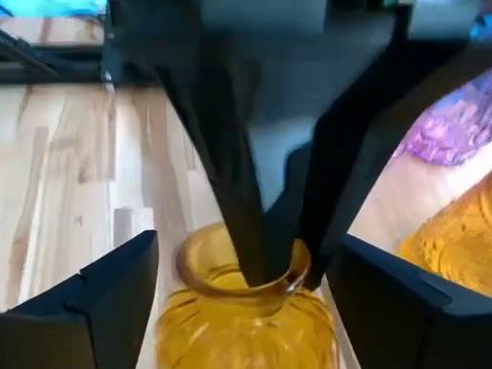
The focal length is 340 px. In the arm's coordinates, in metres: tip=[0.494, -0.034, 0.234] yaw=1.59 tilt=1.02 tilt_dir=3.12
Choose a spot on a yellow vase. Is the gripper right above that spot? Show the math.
Yellow vase: at (235, 328)
Spot straight below the gripper: (243, 243)
Gap right in the picture ≈ -0.005 m
Gap up in the picture ≈ -0.029 m
Picture right, in the arm's axes = (cos(yaw), sin(yaw)) = (cos(1.59), sin(1.59)) = (-0.019, 1.000)
Picture up, in the arm's axes = (-sin(yaw), cos(yaw)) = (-1.000, -0.019)
Move = gap right × picture right + gap up × picture up = -0.005 × (-0.019, 1.000) + (-0.029) × (-1.000, -0.019) = (0.029, -0.004) m
Target = tip + move = (0.494, -0.034) + (0.029, -0.004) = (0.523, -0.038) m
Distance to move = √(0.029² + (-0.004)²) = 0.029 m
Lined up (within 0.02 m)? 0.029 ≥ 0.02, so no
